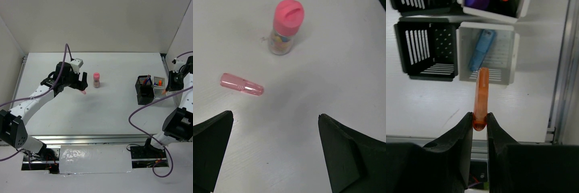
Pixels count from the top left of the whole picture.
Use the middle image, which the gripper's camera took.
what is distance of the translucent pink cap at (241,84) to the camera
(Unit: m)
Close to 0.309 meters.
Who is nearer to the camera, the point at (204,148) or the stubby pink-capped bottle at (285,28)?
The point at (204,148).
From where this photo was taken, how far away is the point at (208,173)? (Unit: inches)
Its depth is about 3.9 inches.
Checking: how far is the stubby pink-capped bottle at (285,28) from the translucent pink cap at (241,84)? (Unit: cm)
Approximately 14.3 centimeters.
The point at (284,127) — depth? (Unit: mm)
331 millimeters.
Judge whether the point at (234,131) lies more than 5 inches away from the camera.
yes
